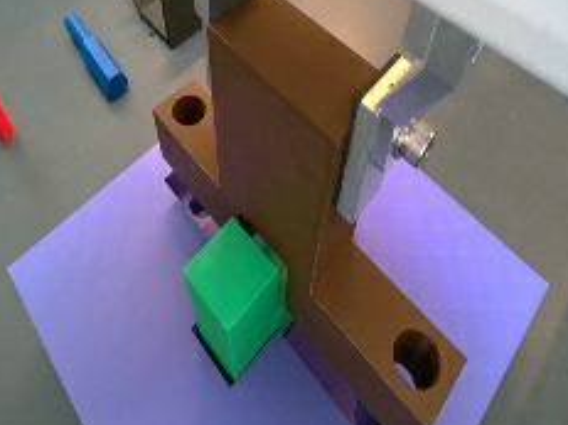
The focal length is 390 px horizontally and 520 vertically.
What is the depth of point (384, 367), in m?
0.161
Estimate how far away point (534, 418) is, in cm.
24.5
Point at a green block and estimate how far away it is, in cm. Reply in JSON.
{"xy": [234, 288], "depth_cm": 16.4}
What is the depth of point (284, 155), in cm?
14.1
